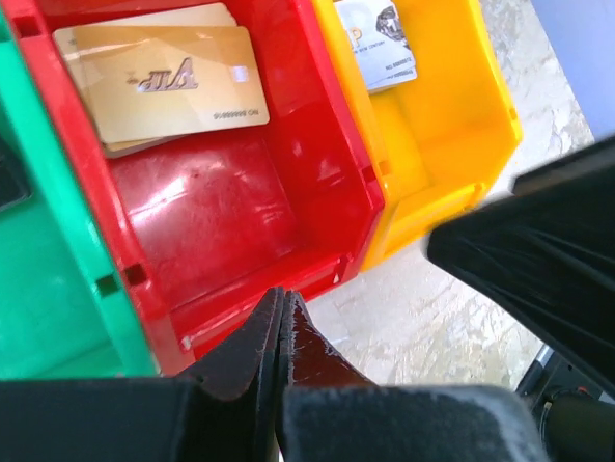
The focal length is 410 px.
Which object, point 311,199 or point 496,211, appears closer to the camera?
point 496,211

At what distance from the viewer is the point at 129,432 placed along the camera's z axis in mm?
31

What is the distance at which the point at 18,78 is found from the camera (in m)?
0.130

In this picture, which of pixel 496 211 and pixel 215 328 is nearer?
pixel 496 211

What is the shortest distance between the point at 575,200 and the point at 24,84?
6.53 inches

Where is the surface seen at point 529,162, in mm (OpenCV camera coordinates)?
(210, -65, 381)

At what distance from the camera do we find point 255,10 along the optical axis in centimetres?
20.7

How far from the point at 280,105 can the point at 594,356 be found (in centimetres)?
18.0

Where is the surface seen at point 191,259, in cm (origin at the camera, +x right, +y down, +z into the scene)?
(-6.5, 1.6, 22.5)

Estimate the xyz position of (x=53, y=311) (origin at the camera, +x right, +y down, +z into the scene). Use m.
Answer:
(-0.124, 0.039, 0.195)

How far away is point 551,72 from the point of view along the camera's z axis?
16.13 inches

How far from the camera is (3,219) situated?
0.189m

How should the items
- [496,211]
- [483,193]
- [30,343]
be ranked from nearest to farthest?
[496,211], [30,343], [483,193]

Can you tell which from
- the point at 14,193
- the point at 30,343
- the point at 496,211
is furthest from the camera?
the point at 30,343

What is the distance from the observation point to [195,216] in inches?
8.98

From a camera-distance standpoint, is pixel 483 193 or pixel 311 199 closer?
pixel 311 199

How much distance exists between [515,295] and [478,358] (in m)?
0.247

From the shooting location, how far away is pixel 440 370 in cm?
31.2

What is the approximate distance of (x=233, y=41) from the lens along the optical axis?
0.214 meters

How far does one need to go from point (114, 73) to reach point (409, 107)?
0.672ft

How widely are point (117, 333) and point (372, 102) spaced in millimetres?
231

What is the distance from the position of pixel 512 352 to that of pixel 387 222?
228 millimetres

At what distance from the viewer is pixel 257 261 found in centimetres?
24.3
